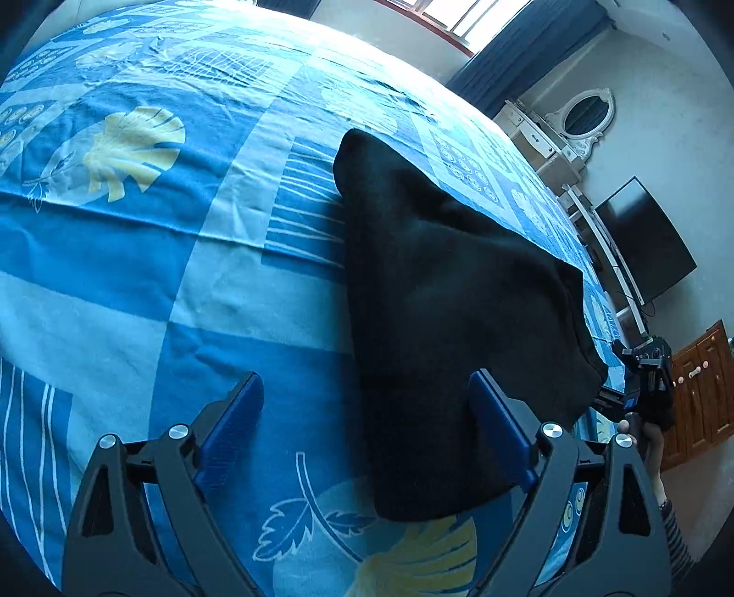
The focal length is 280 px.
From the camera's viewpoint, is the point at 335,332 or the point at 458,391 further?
the point at 335,332

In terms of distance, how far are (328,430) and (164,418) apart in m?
0.079

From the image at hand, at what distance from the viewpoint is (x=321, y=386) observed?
138 mm

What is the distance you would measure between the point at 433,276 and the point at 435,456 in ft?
0.339

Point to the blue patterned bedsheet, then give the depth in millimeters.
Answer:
(137, 256), 116 millimeters

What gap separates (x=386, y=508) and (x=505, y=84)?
3.483 meters

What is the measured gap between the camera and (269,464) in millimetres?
105

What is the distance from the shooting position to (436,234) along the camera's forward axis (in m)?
0.189

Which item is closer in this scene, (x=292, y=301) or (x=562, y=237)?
(x=292, y=301)

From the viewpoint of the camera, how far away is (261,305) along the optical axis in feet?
0.470

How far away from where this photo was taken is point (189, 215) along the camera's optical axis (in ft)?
0.476

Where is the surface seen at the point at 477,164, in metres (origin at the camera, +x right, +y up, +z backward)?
(0.240, 0.283, -0.526)

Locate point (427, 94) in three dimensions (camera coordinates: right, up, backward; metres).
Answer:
(0.197, 0.645, -0.721)

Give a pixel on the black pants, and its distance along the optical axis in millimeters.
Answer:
(440, 294), 162 millimeters

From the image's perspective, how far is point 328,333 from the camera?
6.15 inches

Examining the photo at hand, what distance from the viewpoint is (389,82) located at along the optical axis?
1.829 ft

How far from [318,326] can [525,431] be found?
116 millimetres

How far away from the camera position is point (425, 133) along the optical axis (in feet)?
1.482

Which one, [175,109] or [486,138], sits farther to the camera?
[486,138]
